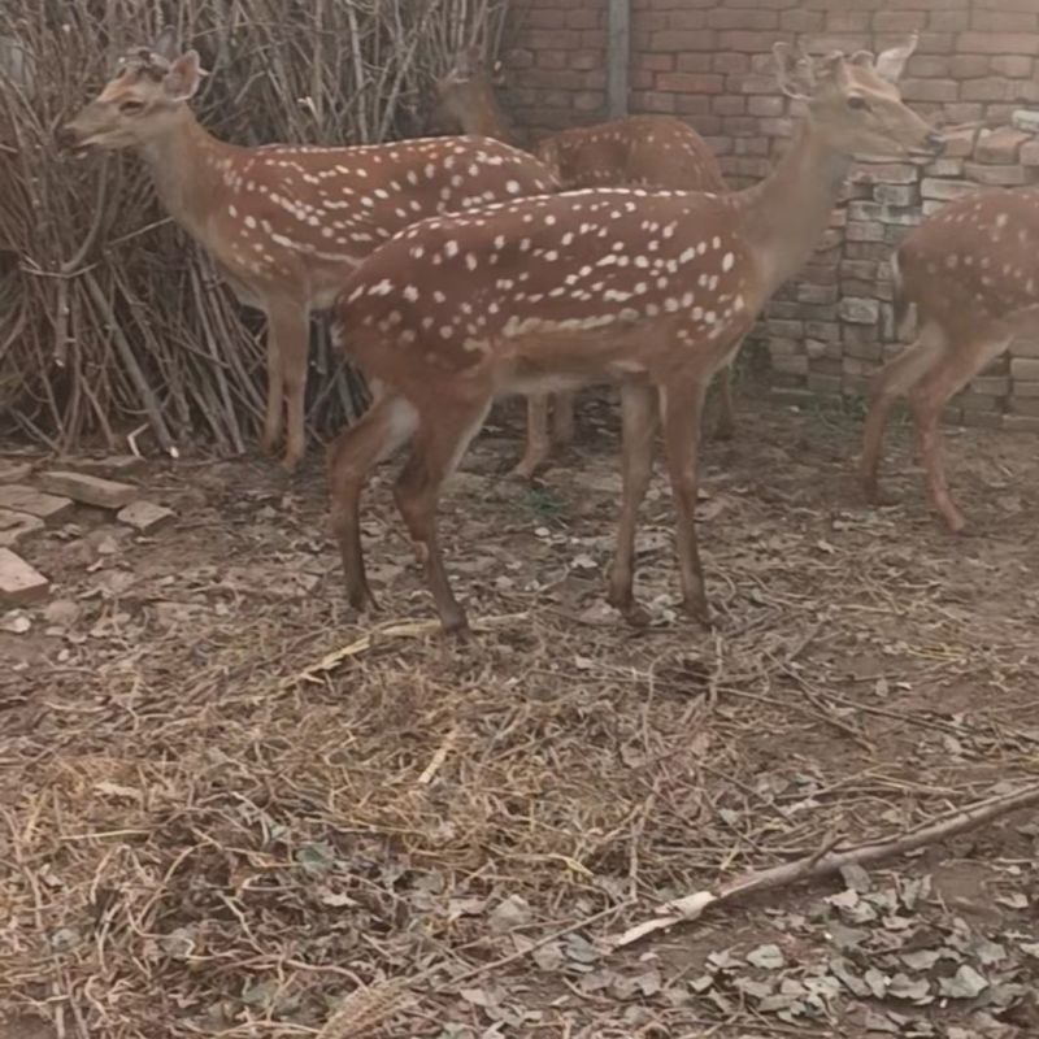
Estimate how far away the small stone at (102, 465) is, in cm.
599.2
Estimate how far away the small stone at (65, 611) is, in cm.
476.6
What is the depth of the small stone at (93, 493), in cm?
560.2
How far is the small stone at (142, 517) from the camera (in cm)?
546.1
